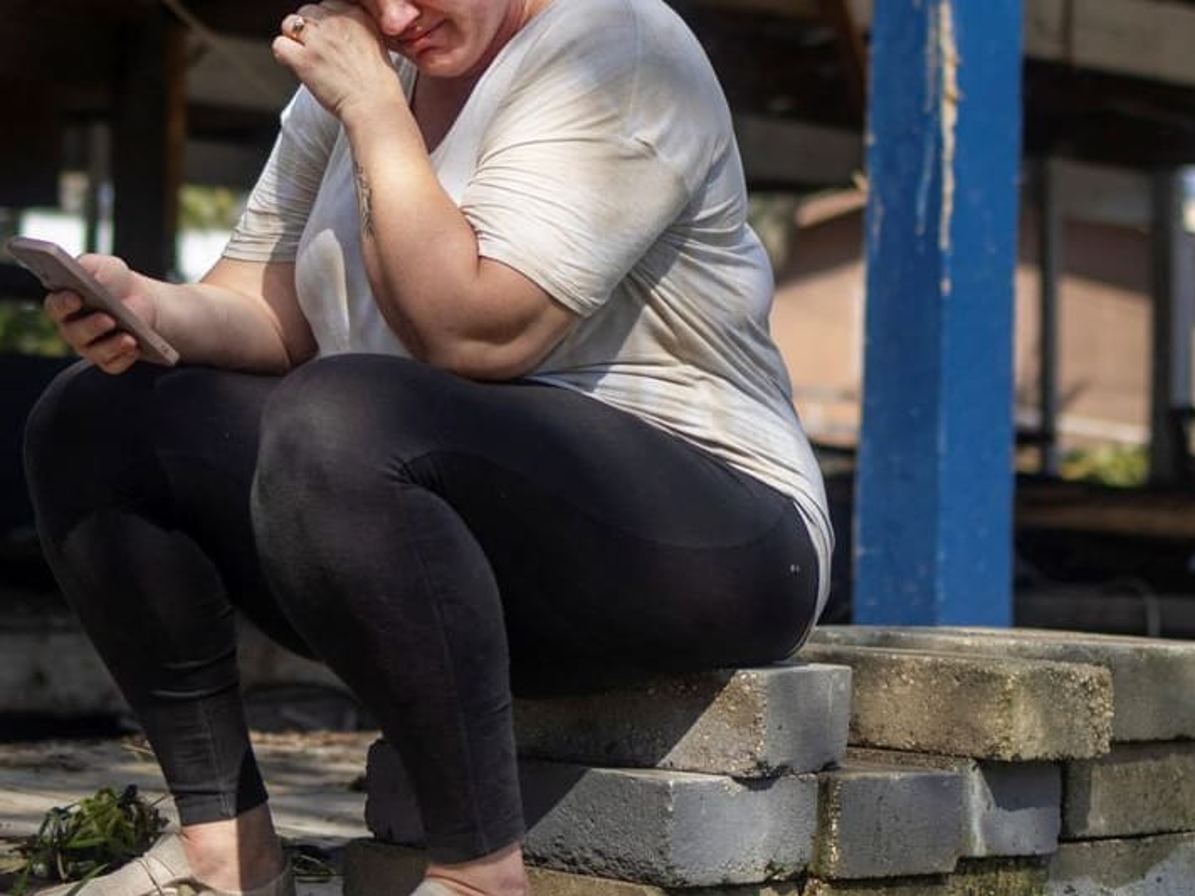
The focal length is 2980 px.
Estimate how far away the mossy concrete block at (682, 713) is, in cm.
308.4
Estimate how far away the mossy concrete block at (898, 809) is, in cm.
318.4
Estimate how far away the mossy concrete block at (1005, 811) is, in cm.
335.2
